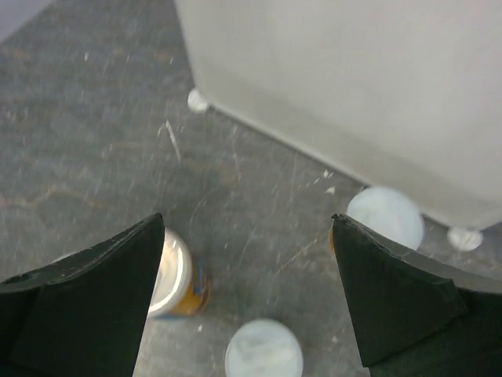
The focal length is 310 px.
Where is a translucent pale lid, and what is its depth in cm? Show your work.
Pixel: (263, 349)
Edge pixels: (227, 347), (300, 347)
Apparent span = 300 − 227 = 73 px
True span ≈ 6.4 cm
Depth = focal length × true span / apparent span = 310 × 6.4 / 73 = 27.2 cm
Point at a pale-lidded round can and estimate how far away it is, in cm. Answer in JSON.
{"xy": [182, 290], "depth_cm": 22.3}
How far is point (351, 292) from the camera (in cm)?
12.3
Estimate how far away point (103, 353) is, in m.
0.090
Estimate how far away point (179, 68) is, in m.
0.491
